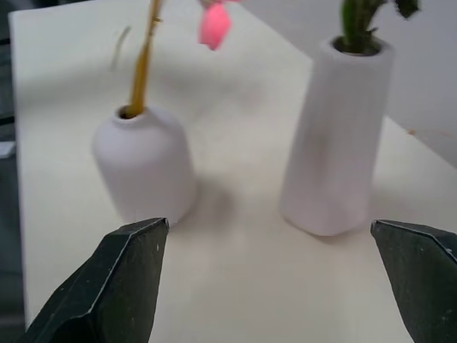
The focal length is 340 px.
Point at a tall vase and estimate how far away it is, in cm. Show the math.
Position in the image: (325, 200)
Edge pixels: (296, 129), (377, 143)
Size in the image = sqrt((377 - 296)^2 + (143 - 129)^2) = 82 px
Real size: about 5.4 cm
Depth = focal length * real size / size in the image = 340 * 5.4 / 82 = 22.4 cm
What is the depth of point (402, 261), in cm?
8.7
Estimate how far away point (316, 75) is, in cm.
20.8
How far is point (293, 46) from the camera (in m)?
0.51
